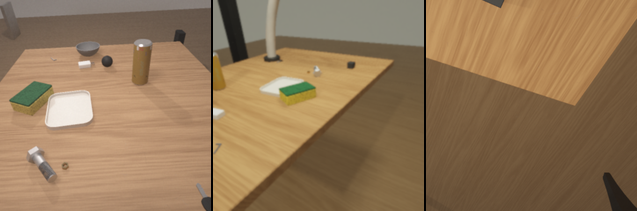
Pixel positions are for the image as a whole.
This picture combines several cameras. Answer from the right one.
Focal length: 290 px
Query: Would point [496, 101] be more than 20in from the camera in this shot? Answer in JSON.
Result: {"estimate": true}
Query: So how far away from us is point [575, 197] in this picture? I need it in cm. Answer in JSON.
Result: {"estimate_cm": 204.1}
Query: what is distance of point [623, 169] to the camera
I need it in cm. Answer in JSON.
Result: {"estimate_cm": 190.1}
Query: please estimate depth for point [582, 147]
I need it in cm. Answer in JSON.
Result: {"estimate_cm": 172.5}
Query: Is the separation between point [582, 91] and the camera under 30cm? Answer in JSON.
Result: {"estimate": false}
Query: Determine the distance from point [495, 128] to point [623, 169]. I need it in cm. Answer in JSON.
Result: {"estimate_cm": 90.4}
